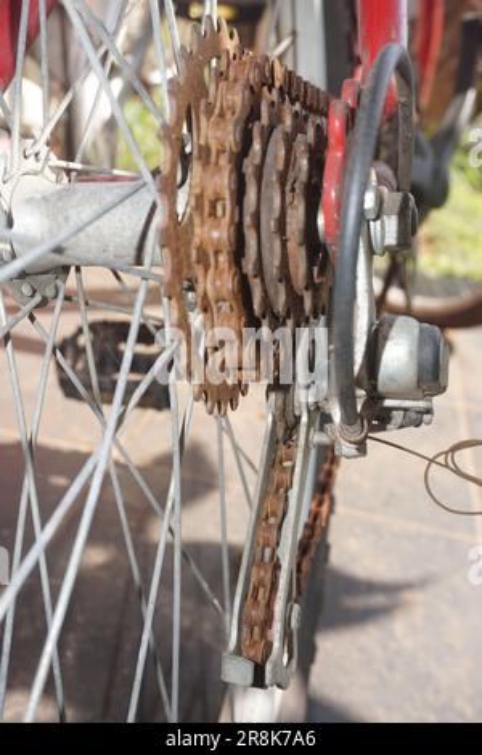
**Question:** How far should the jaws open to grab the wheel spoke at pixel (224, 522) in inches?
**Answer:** approx. 0.1 in

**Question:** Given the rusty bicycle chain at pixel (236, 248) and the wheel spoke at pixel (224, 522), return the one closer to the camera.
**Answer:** the rusty bicycle chain

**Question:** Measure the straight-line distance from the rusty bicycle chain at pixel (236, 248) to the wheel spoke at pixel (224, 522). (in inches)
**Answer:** approx. 5.0 in

